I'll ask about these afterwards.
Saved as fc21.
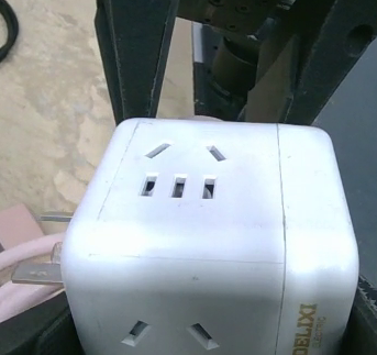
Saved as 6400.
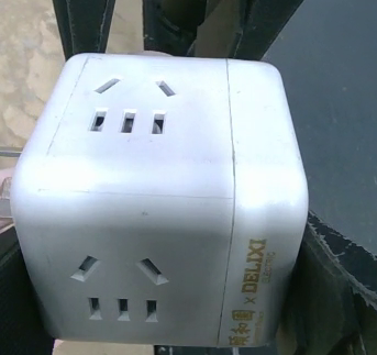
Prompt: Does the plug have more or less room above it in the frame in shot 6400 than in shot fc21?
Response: less

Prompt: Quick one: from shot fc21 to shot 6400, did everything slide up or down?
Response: up

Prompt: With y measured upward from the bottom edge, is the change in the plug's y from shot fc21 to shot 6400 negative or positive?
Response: positive

